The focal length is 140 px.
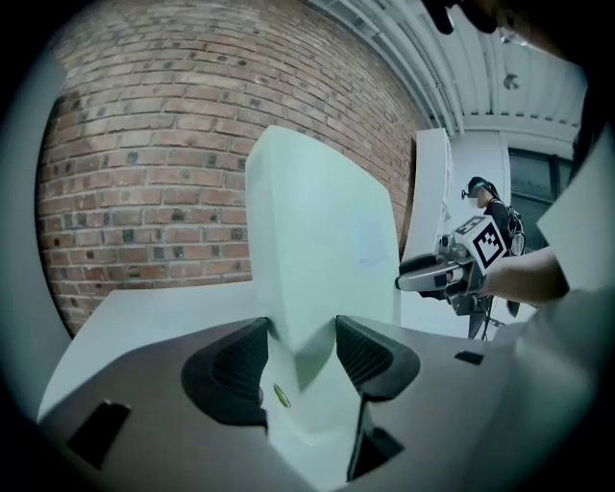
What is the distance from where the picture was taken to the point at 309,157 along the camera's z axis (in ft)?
0.384

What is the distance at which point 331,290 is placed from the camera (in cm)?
11.9

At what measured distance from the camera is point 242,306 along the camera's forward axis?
14.70 inches

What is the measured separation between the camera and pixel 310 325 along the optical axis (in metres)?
0.107

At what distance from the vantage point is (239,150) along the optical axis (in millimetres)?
405

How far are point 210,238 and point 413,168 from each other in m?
1.659

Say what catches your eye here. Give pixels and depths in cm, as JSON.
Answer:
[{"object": "box", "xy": [317, 240], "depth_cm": 11.6}]

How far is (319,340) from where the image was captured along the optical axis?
0.357 feet

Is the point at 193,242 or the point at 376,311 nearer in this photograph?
the point at 376,311

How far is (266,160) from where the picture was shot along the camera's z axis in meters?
0.105

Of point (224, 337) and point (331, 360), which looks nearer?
point (224, 337)

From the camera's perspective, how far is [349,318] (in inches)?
4.09

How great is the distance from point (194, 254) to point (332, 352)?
493 millimetres

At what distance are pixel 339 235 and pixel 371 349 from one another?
0.297 ft

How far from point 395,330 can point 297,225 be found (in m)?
0.098

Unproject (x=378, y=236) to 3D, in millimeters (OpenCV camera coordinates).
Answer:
(89, -11, 167)

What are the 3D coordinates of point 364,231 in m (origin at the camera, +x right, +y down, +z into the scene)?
(0.063, -0.016, 0.148)

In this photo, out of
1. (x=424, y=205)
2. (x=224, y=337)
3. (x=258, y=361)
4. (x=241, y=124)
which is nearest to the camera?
(x=224, y=337)
